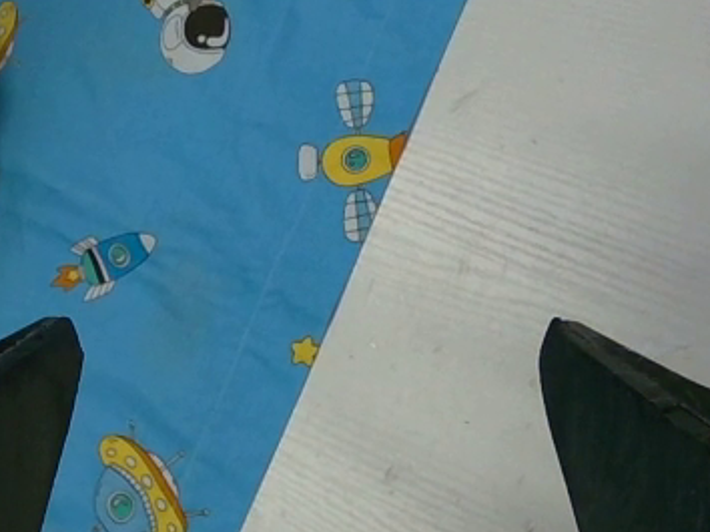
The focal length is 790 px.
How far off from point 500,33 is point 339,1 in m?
0.070

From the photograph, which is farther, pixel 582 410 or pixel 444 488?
pixel 444 488

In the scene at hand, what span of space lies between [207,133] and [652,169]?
18.1 centimetres

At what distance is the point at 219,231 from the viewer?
1.099 ft

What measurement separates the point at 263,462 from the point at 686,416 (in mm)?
245

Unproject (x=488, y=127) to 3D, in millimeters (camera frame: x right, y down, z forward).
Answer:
(52, -54, 309)

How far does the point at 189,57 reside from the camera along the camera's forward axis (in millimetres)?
348

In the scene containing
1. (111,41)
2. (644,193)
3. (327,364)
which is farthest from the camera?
(111,41)

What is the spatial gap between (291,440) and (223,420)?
31mm

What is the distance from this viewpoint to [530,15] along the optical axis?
309mm

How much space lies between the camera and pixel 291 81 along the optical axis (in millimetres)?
333

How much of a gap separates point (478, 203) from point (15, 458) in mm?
220

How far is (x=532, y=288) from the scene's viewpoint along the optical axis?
11.77 inches

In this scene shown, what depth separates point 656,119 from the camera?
0.293 m

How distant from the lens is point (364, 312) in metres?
0.316

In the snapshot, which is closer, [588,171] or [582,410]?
[582,410]

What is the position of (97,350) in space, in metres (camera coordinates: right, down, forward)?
(-0.115, 0.037, 0.347)

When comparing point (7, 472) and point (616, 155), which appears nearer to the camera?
point (7, 472)

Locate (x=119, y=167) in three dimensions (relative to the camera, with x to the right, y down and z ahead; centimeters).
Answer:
(-10.7, -4.5, 35.2)

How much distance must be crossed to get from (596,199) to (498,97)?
2.14 inches

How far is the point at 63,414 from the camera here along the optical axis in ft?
0.462

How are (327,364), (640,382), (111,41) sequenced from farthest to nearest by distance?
(111,41)
(327,364)
(640,382)

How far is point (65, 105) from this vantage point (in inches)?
14.34
